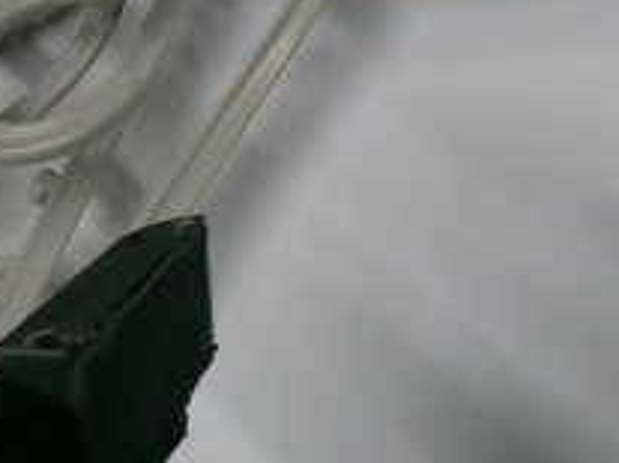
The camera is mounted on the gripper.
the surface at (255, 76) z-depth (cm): 20.7
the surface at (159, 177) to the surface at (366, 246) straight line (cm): 6.9
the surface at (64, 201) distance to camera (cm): 17.5
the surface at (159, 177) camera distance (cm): 20.0
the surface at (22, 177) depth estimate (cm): 21.5
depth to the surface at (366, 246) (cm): 17.0
